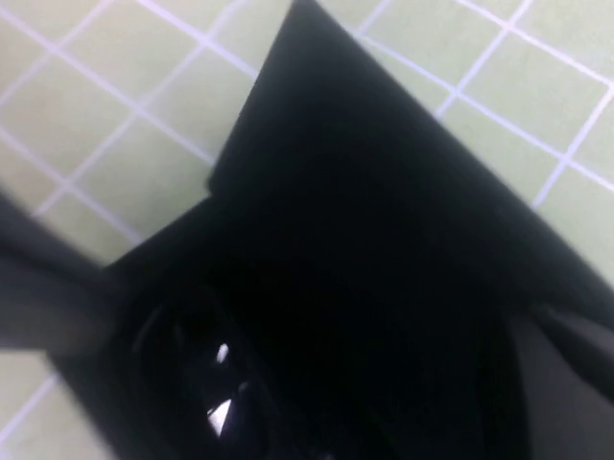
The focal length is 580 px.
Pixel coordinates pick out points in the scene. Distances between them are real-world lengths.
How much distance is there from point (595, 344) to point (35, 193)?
0.686 feet

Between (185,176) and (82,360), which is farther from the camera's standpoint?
(185,176)

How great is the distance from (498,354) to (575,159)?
0.453 ft

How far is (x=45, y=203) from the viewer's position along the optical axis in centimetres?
23.0

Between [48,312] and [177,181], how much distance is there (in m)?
0.101

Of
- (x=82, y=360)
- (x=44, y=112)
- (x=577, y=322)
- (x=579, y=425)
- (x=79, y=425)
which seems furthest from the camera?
(x=44, y=112)

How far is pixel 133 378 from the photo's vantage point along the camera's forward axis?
0.180 m

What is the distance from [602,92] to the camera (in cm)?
22.7

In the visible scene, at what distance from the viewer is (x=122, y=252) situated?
22.0 centimetres

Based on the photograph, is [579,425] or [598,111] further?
[598,111]

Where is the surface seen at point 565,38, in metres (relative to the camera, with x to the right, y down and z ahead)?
(0.105, -0.083, 0.238)

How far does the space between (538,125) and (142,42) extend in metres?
0.169

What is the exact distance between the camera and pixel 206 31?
25.7cm

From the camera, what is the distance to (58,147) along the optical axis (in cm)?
23.9

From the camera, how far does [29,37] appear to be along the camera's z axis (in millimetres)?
261

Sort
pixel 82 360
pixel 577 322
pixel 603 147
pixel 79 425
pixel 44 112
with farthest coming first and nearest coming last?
1. pixel 44 112
2. pixel 603 147
3. pixel 79 425
4. pixel 82 360
5. pixel 577 322

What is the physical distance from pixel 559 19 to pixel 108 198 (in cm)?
19.7

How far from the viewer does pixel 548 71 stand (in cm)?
23.2

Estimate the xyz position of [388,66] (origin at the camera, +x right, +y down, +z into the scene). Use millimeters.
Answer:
(34, -71, 237)

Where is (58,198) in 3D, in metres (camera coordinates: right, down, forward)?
(-0.097, -0.017, 0.230)

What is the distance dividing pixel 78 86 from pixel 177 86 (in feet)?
0.140

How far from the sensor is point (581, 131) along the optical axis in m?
0.222

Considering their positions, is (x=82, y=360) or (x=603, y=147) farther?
(x=603, y=147)
